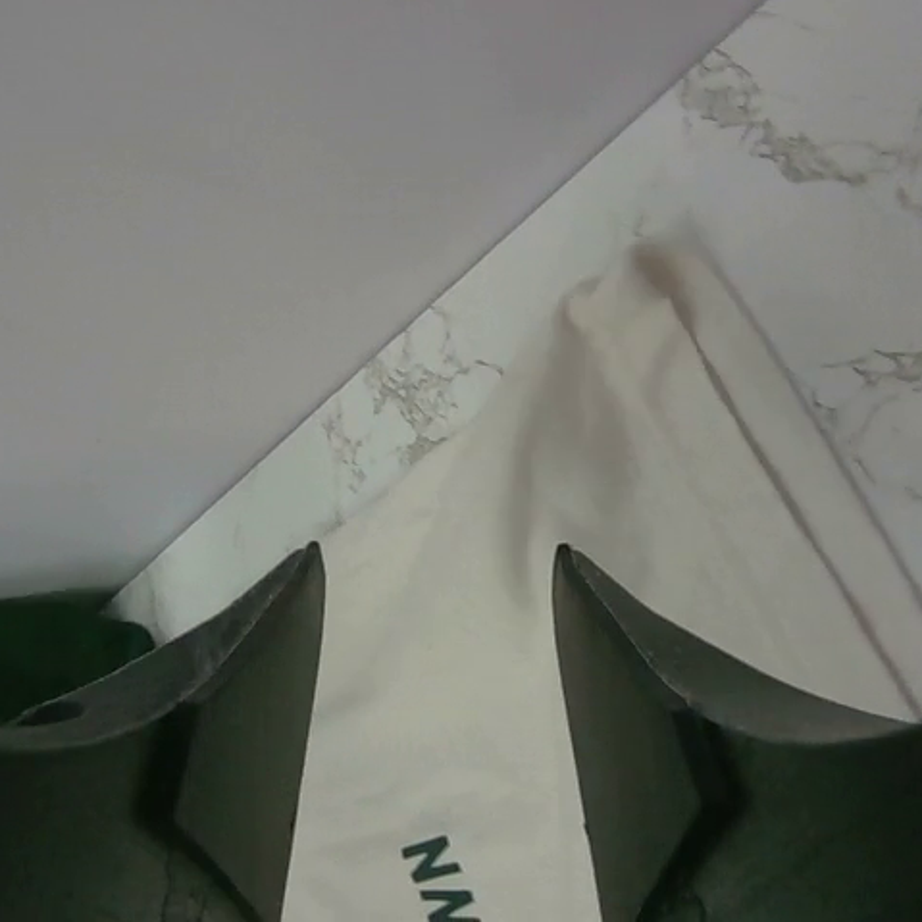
Counting pixel columns from the left edge, does the cream cloth near (649, 439) come after the middle column?
yes
Would the cream cloth near (649, 439) be on the right or left hand side of a person looking over the camera's shoulder?
right
